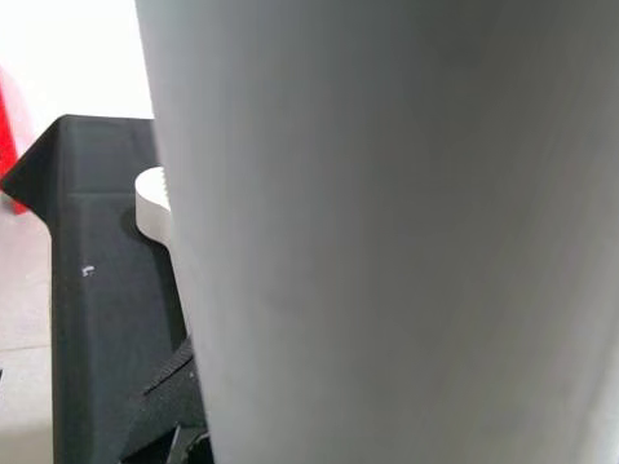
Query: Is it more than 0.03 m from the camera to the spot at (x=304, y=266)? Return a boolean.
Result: True
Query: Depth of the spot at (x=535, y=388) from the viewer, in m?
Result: 0.048 m
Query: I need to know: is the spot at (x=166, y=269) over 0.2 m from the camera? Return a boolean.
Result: True
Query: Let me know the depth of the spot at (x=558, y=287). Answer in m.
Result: 0.044 m
